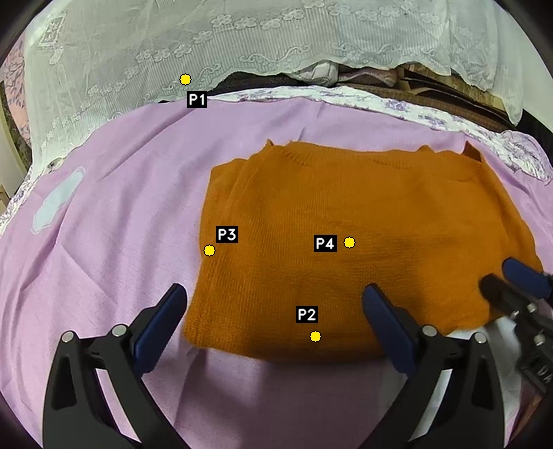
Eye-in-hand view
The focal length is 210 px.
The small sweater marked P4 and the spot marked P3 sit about 8.1 cm from each other.
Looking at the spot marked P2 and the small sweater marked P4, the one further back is the small sweater marked P4.
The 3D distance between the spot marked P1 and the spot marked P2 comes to 60.0 cm.
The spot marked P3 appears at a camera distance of 11.7 cm.
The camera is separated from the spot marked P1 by 41.8 cm.
